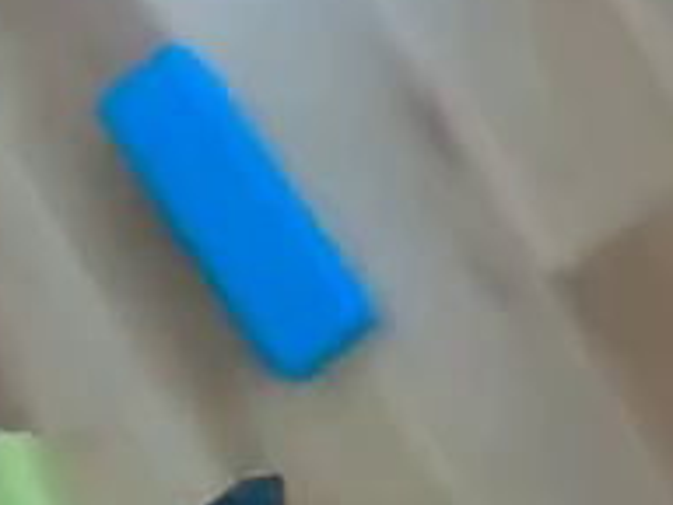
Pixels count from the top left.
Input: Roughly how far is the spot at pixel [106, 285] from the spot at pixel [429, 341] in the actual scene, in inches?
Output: 3.0
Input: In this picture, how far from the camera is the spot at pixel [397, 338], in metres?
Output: 0.254
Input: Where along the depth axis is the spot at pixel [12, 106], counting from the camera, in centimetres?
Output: 27.7
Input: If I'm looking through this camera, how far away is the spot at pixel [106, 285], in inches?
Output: 10.5
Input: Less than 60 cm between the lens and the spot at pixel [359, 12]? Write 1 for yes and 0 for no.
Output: 1
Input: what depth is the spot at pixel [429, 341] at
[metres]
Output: 0.253
